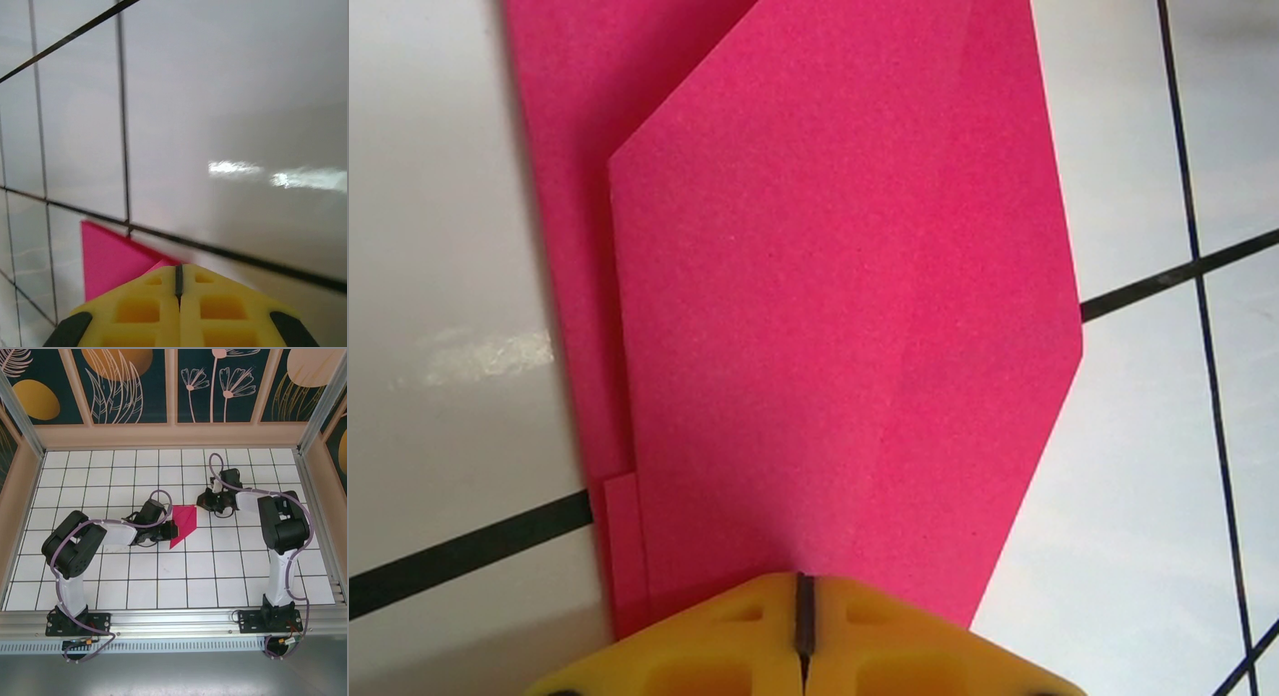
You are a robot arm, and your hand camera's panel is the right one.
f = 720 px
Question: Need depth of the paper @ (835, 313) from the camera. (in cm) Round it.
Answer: Around 10 cm.

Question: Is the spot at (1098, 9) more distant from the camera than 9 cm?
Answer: Yes.

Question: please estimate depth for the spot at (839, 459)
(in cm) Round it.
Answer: Around 10 cm.

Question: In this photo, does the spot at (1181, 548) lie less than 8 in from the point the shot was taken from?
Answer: Yes.

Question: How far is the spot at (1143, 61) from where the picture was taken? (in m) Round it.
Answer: Around 0.15 m.

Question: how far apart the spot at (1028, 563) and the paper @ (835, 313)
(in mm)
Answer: Around 64 mm.

